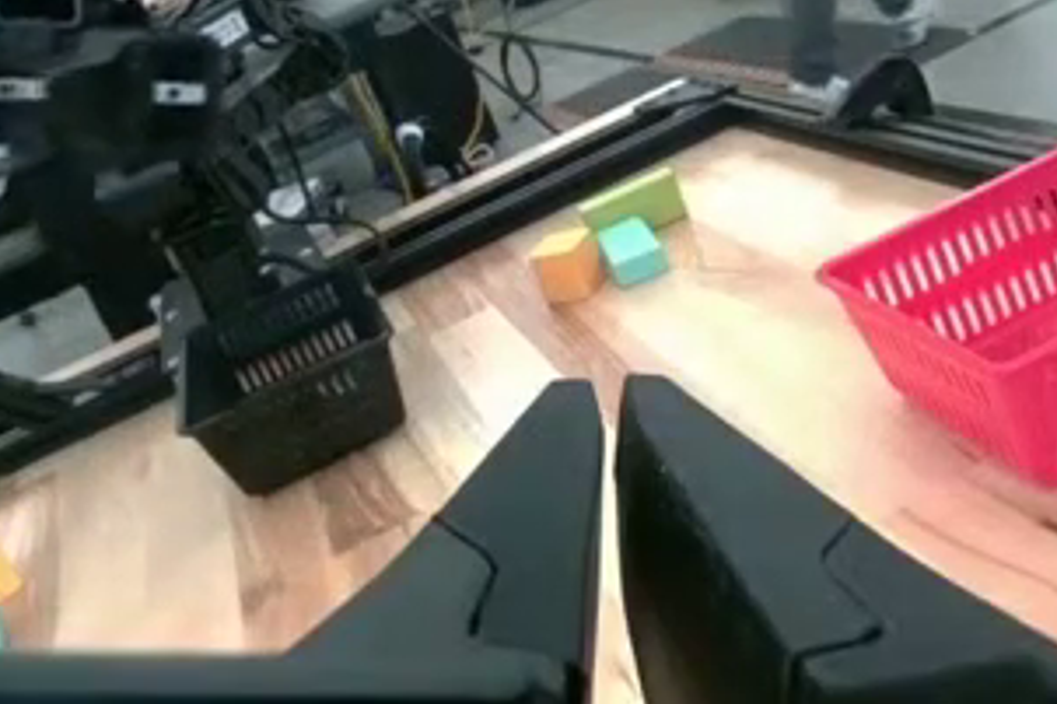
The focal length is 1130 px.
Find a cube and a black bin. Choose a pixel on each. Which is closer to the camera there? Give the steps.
Cube: pixel (638, 260), depth: about 63.0 cm
Black bin: pixel (257, 404), depth: about 54.7 cm
Comparison: 54.7 < 63.0
Closer: black bin
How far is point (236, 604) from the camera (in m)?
0.48
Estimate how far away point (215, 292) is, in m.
0.71
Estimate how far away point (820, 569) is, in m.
0.07
